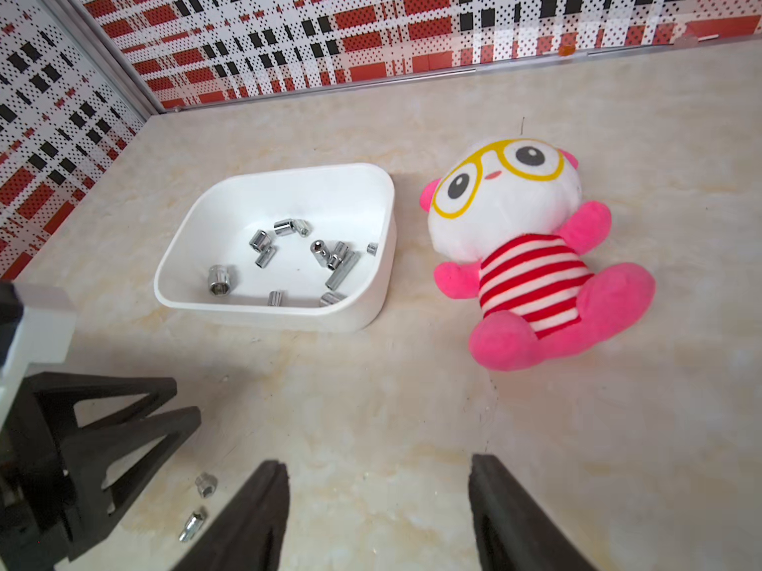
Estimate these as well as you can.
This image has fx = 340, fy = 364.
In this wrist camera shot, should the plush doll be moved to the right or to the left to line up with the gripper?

left

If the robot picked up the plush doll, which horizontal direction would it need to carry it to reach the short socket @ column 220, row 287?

left

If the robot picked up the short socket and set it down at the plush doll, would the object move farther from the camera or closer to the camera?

closer

